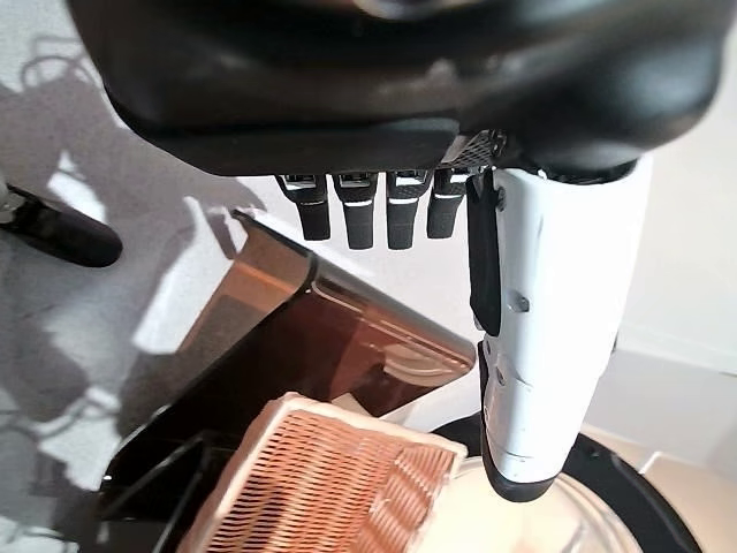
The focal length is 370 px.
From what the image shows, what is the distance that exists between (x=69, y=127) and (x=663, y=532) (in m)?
0.838

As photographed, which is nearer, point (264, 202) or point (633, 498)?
point (633, 498)

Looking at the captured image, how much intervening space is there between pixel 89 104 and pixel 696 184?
4.963 ft

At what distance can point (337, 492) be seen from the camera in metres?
0.390

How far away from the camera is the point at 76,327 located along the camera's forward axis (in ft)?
1.669

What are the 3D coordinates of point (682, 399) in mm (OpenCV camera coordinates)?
(923, 397, 1133)

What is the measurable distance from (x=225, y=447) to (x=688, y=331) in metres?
1.609

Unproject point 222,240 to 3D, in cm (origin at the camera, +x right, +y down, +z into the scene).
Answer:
(-25.3, -4.7, 60.2)

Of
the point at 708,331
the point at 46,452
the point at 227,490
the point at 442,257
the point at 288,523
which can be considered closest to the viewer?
the point at 227,490

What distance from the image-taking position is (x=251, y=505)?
0.333 m

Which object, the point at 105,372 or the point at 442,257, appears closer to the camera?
the point at 105,372

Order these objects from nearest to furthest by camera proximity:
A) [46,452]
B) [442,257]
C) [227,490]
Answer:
[227,490] → [46,452] → [442,257]

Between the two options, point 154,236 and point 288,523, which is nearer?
point 288,523

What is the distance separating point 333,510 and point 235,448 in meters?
0.134

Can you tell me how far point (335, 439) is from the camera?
37.3 cm

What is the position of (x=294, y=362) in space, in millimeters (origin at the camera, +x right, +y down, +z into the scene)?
(-90, 98, 392)

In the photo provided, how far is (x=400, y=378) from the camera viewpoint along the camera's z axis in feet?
1.511

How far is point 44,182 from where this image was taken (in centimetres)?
47.1

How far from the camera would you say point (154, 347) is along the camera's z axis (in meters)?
0.566

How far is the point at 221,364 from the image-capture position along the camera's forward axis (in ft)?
1.253

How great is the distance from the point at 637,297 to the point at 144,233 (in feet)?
5.282

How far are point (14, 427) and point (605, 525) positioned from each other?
2.397ft

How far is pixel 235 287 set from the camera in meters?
0.622
